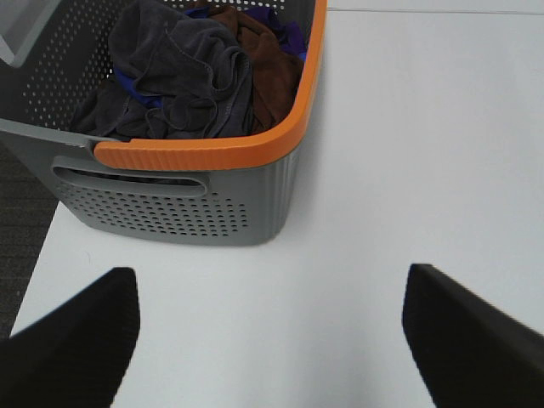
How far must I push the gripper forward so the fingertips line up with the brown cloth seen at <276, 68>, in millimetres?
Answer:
About 384 millimetres.
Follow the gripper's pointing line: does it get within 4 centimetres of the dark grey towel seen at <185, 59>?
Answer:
No.
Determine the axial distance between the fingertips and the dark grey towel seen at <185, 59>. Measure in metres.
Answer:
Roughly 0.346 metres.
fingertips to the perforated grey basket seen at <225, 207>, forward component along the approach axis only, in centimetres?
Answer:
Close to 22.9 centimetres.
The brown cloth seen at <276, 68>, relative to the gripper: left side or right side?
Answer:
I'm going with right.
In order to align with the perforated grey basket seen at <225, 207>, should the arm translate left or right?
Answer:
Left.
